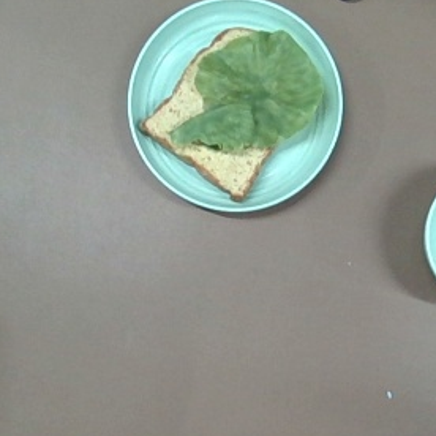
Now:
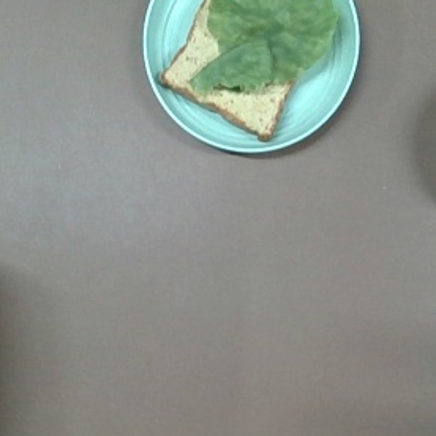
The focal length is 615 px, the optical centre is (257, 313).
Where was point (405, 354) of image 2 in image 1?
[349, 432]
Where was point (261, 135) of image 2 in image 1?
[234, 195]
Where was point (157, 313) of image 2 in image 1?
[104, 357]
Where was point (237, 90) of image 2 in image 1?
[216, 148]
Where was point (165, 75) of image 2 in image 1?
[146, 122]
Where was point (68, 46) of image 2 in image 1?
[54, 80]
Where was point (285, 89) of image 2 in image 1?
[263, 154]
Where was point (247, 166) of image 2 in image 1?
[216, 223]
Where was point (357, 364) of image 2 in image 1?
[300, 435]
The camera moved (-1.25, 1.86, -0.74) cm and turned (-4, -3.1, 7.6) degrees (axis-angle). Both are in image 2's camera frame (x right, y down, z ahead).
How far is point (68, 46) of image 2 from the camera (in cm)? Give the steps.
Match in image 1: (54, 80)
Lens distortion: small
With the camera's turn undone = (54, 80) rotated by (4, 3.1, -7.6) degrees = (53, 62)
Disparity in y = 62 - 46 = 16 px
Pixels from centre = 62 - 313 = -251 px
Depth = (focal length × move down - pixels from centre × move ahead) / disparity = (615 × 1.86 - (-251) × (-0.74)) / 16 = (1143.9 - 185.74) / 16 = 958.16 / 16 = 59.9 cm
